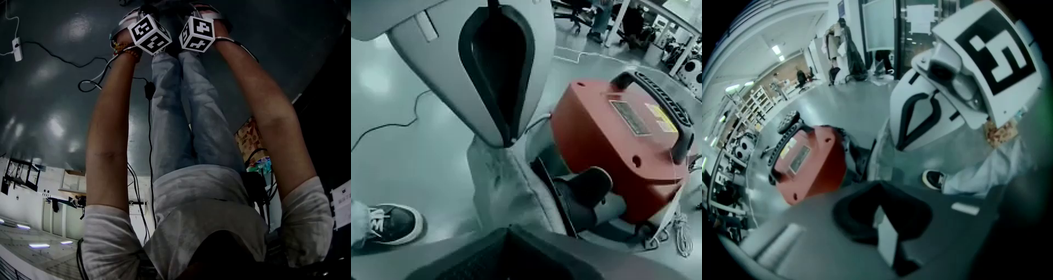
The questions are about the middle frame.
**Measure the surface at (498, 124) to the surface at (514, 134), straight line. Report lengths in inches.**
Approximately 0.6 in.

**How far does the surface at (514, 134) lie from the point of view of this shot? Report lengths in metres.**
Close to 0.129 m.

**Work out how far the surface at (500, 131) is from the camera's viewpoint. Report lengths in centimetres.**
Looks like 12.2 cm.

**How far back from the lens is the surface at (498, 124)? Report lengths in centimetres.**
About 11.9 cm.

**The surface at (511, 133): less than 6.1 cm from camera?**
No.

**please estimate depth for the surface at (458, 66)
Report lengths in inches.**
The depth is 3.5 in.

